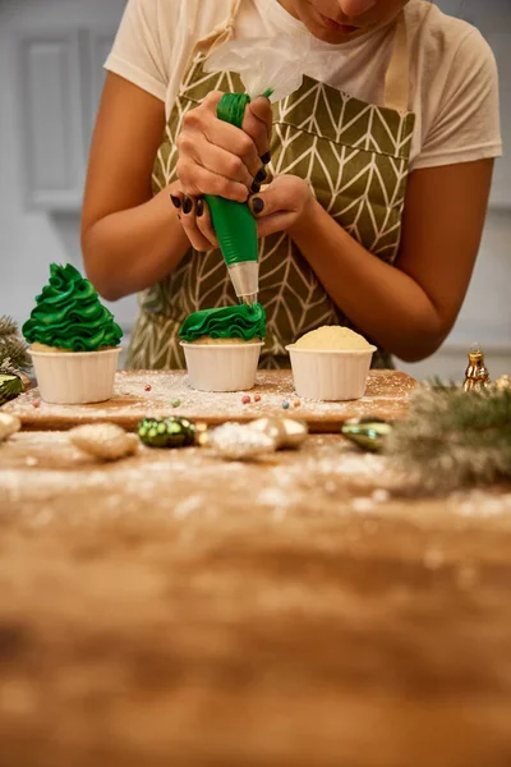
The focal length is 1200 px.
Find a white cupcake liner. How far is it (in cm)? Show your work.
Position in the image: (330, 373)
Edge pixels: (293, 372), (367, 373)
Size in pixels = √((367 − 293)² + (373 − 372)²) = 74 px
True size ≈ 6.4 cm
Depth = focal length × true size / size in pixels = 1200 × 6.4 / 74 = 103.8 cm
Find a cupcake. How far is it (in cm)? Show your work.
Position in the image: (72, 340)
Edge pixels: (61, 266), (82, 402)
Size in pixels = √((82 − 61)² + (402 − 266)²) = 138 px
True size ≈ 11.8 cm
Depth = focal length × true size / size in pixels = 1200 × 11.8 / 138 = 102.6 cm
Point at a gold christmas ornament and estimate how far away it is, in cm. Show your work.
Position in the image: (104, 441)
Edge pixels: (69, 435), (137, 446)
Size in pixels = √((137 − 69)² + (446 − 435)²) = 69 px
True size ≈ 4.7 cm
Depth = focal length × true size / size in pixels = 1200 × 4.7 / 69 = 81.7 cm
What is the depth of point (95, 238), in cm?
129.8
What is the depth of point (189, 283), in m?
1.306
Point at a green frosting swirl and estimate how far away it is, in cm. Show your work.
Position in the image: (70, 315)
Edge pixels: (41, 293), (118, 345)
Size in pixels = √((118 − 41)² + (345 − 293)²) = 93 px
True size ≈ 8.0 cm
Depth = focal length × true size / size in pixels = 1200 × 8.0 / 93 = 103.2 cm
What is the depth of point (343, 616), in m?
0.632
